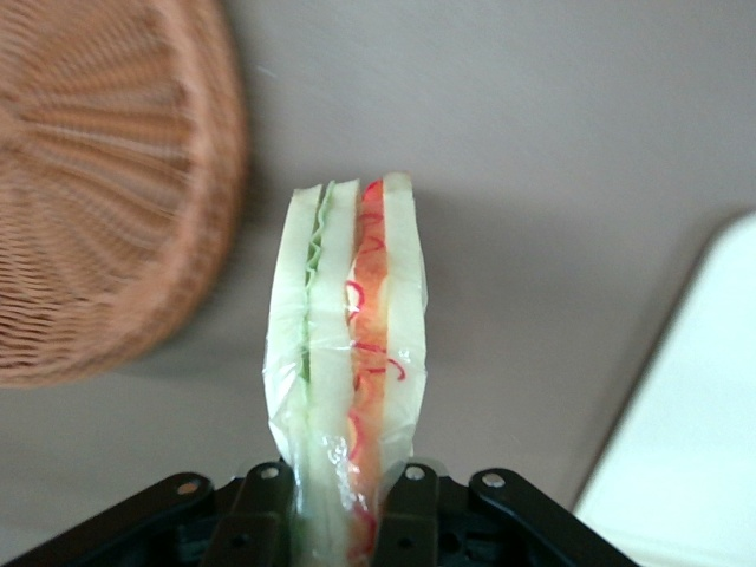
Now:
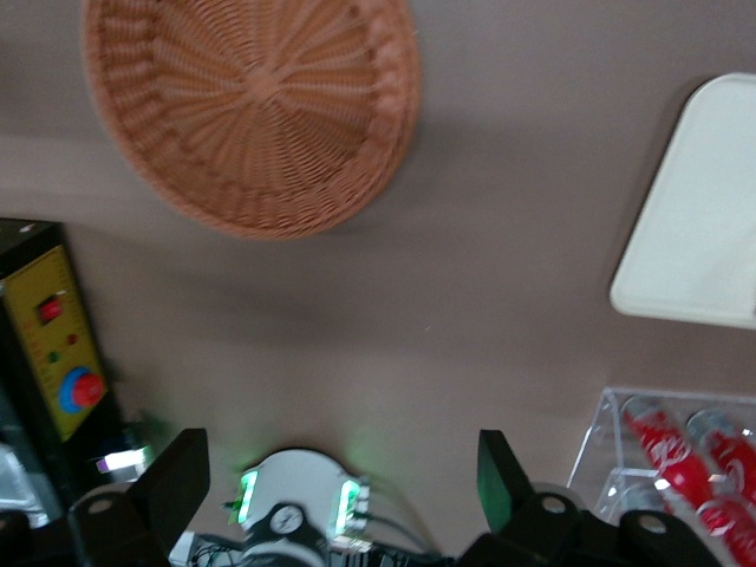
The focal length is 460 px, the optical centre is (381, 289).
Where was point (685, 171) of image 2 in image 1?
[700, 350]
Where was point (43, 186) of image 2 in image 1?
out of view
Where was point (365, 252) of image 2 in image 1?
[178, 408]
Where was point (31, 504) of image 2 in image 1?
out of view
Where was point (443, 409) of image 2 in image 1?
out of view
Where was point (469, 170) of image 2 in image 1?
hidden
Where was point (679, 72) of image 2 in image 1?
[698, 193]
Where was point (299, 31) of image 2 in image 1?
[50, 35]
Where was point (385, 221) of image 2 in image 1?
[210, 366]
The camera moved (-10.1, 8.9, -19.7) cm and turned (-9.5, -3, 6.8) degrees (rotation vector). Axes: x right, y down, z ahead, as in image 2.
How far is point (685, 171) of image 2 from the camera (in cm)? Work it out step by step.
Match in image 1: (700, 350)
Lens distortion: small
Corrected for the turn = (700, 350) rotated by (9.5, 3, -6.8) degrees = (737, 233)
Disparity in y = 233 − 171 = 62 px
Pixels from centre = 233 − 289 = -56 px
Depth = (focal length × move down − pixels from centre × move ahead) ÷ disparity = (460 × 8.9 − (-56) × (-19.7)) ÷ 62 = (4094 − 1103.2) ÷ 62 = 2990.8 ÷ 62 = 48.2 cm
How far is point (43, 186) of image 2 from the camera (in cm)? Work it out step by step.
Match in image 1: out of view, so can't triangulate
Depth ≈ 51.8 cm
